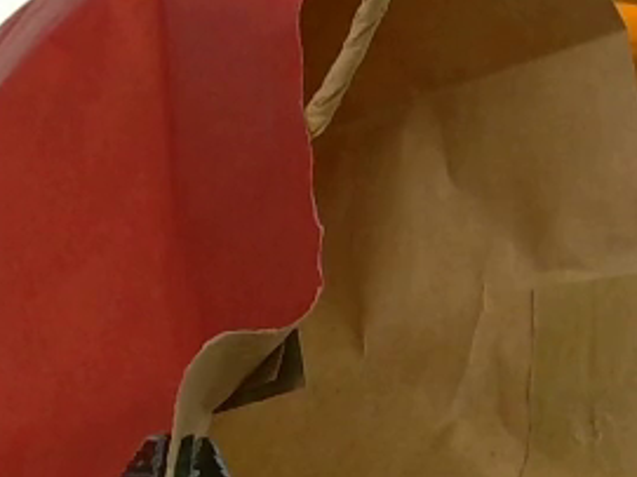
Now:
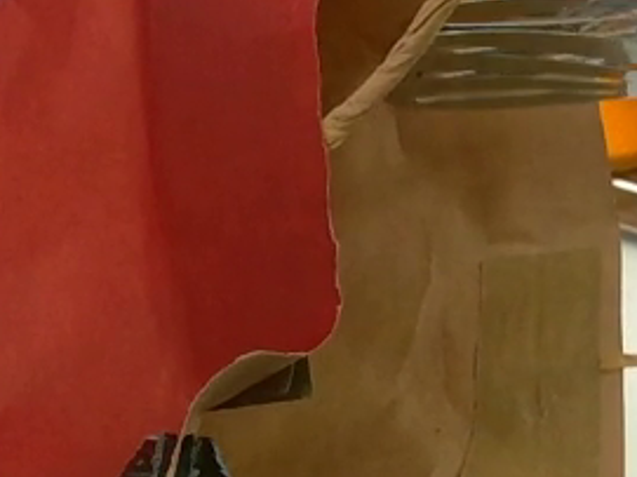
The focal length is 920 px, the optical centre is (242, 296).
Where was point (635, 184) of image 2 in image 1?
out of view
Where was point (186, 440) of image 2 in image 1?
on the gripper
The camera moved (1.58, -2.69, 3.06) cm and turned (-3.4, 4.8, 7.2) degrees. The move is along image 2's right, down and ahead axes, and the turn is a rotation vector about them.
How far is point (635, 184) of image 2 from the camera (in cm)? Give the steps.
Same point in image 1: out of view, so can't triangulate
Depth by eye ≈ 52.6 cm
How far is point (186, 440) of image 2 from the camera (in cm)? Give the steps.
Same point in image 1: it moves with the camera, so can't triangulate
Depth by eye ≈ 14.0 cm
